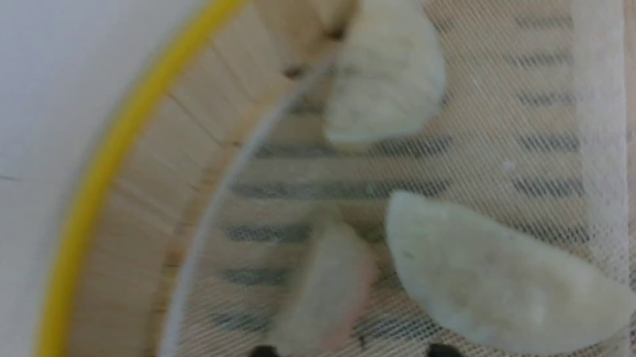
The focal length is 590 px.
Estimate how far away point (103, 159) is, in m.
0.158
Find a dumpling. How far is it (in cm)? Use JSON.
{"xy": [511, 292], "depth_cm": 16.3}
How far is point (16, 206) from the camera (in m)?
0.150
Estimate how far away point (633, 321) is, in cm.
15.8
